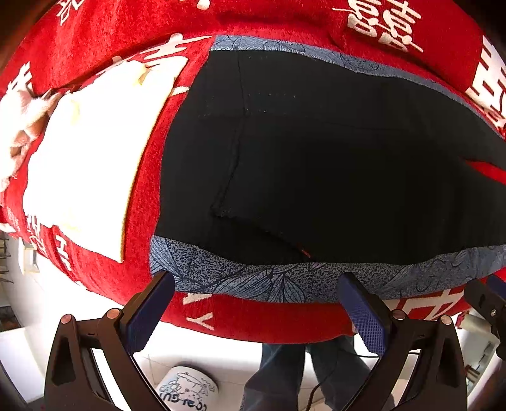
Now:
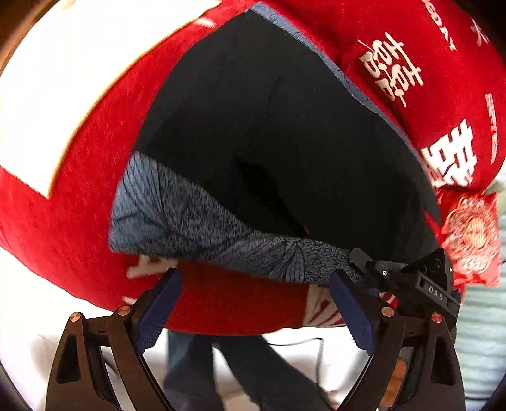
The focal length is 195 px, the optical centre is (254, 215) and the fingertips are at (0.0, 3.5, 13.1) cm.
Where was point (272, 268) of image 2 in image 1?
[269, 294]
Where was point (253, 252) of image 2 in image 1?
[240, 286]
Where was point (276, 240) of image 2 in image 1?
[262, 274]
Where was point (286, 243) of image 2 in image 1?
[272, 275]
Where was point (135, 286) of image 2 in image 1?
[189, 310]
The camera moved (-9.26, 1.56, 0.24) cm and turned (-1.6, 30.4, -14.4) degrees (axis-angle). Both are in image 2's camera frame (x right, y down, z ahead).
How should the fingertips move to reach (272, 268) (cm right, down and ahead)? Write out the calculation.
Match in image 1: (269, 294)
Lens distortion: small
Without the rotation = (269, 294) rotated by (1.6, -30.4, 14.4) degrees = (137, 285)
Shift in x = 137 − 272 = -135 px
Pixels from centre = 137 − 254 = -117 px
Depth = (focal length × move right − pixels from centre × move ahead) / shift = (195 × (-9.26) − (-117) × 0.24) / (-135) = (-1805.7 − (-28.08)) / (-135) = -1777.62 / (-135) = 13.2 cm
Right of the camera = (x − centre x) × depth / focal length = (272 − 254) × 13.2 / 195 = 1.2 cm
Down from the camera = (y − centre y) × depth / focal length = (268 − 215) × 13.2 / 195 = 3.6 cm
From the fingertips = (right, down, depth) − fingertips = (1.2, 3.6, 13.2) − (0.0, 3.5, 13.1) = (1.2, 0.1, 0.1) cm
Would closing now pinch that exact spot? yes
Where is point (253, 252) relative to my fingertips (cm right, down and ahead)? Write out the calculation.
Match in image 1: (240, 286)
Lens distortion: small
Without the rotation = (240, 286) rotated by (1.6, -30.4, 14.4) degrees = (99, 274)
Shift in x = 99 − 253 = -154 px
Pixels from centre = 99 − 254 = -155 px
Depth = (focal length × move right − pixels from centre × move ahead) / shift = (195 × (-9.26) − (-155) × 0.24) / (-154) = (-1805.7 − (-37.2)) / (-154) = -1768.5 / (-154) = 11.5 cm
Right of the camera = (x − centre x) × depth / focal length = (253 − 254) × 11.5 / 195 = -0.1 cm
Down from the camera = (y − centre y) × depth / focal length = (252 − 215) × 11.5 / 195 = 2.2 cm
From the fingertips = (right, down, depth) − fingertips = (-0.1, 2.2, 11.5) − (0.0, 3.5, 13.1) = (-0.1, -1.3, -1.6) cm
Would closing now pinch that exact spot? maybe
